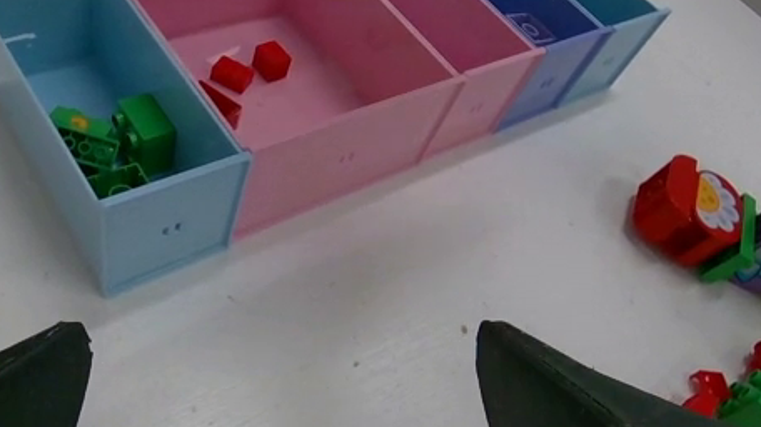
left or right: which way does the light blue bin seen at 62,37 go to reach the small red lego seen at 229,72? right
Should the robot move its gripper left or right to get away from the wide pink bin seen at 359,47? left
